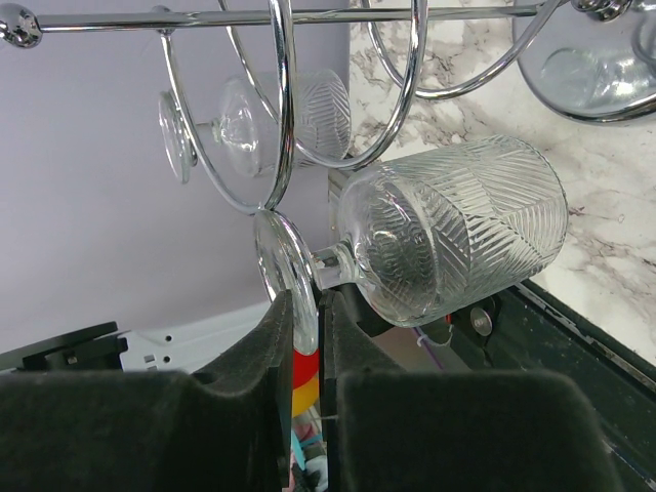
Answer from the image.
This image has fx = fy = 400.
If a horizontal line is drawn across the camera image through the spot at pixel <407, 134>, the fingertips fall below it.
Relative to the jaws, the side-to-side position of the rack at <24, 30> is 10 cm left.
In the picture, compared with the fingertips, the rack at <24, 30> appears higher.
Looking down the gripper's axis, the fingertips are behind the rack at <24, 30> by 6 cm.
